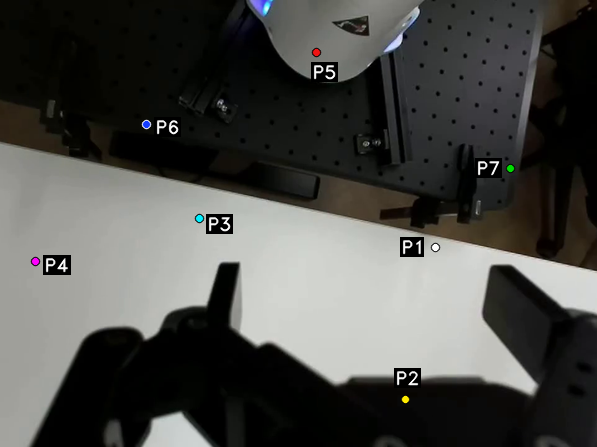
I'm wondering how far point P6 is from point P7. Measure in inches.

around 20.1 inches

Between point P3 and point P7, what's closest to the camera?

point P3

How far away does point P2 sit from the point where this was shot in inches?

around 3.6 inches

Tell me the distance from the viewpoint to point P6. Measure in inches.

around 21.2 inches

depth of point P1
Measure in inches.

around 26.6 inches

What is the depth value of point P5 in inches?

around 20.9 inches

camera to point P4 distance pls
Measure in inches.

around 20.8 inches

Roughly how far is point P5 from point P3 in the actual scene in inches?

around 9.8 inches

